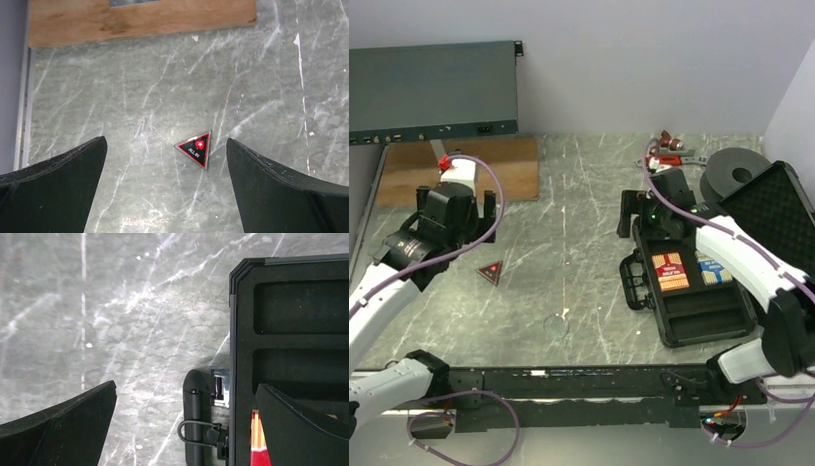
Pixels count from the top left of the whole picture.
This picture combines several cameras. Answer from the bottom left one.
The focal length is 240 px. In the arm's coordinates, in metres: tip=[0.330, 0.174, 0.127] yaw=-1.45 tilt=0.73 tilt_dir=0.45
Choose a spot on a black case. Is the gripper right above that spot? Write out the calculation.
Black case: pixel (334, 336)
Going straight down, the gripper lands at: (220, 355)
Offset right in the picture: about 0.094 m
Offset up in the picture: about 0.028 m
Picture right, in the arm's axes = (cos(yaw), sin(yaw)) = (cos(-1.45), sin(-1.45)) = (0.121, -0.993)
Picture up, in the arm's axes = (-sin(yaw), cos(yaw)) = (0.993, 0.121)
Move = offset right * picture right + offset up * picture up = 0.094 * (0.121, -0.993) + 0.028 * (0.993, 0.121) = (0.039, -0.090) m
Goal = tip + move = (0.330, 0.174) + (0.039, -0.090) = (0.369, 0.084) m
Length of the move = sqrt(0.039^2 + (-0.090)^2) = 0.098 m
Lined up (within 0.02 m)? 0.098 >= 0.02, so no
